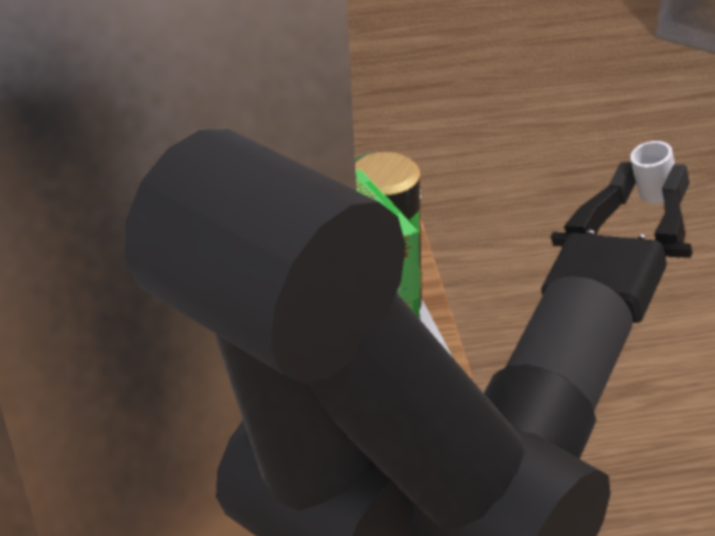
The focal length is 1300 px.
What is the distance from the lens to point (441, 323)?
1.023 meters

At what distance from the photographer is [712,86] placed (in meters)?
2.546

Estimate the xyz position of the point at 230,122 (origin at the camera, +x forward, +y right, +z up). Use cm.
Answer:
(68.0, -6.7, 7.6)

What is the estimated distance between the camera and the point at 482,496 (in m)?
0.649

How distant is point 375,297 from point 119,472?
0.789ft

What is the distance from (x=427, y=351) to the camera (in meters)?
0.610

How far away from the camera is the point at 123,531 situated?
76.2 cm

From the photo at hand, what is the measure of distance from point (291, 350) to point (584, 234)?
333 millimetres

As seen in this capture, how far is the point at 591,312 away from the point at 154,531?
29.1cm

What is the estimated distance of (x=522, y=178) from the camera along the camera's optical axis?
232.4cm

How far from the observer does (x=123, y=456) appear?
0.734 metres

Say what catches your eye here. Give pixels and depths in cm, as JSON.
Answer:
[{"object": "cap", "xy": [651, 170], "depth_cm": 84.6}]

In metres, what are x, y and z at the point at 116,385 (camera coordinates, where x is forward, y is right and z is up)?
(0.704, -0.130, -0.063)

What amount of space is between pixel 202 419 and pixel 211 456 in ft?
0.113

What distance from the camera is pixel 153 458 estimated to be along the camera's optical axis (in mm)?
753
